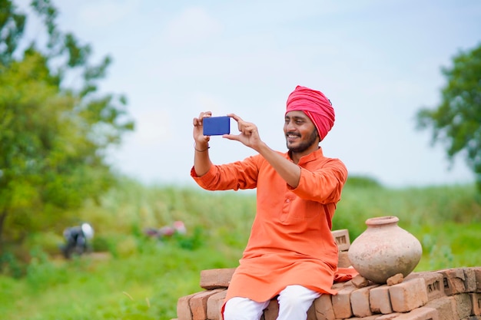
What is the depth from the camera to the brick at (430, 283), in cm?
415.6
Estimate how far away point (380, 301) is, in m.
3.730
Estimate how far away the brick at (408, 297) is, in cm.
369.7
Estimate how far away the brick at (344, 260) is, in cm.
474.2
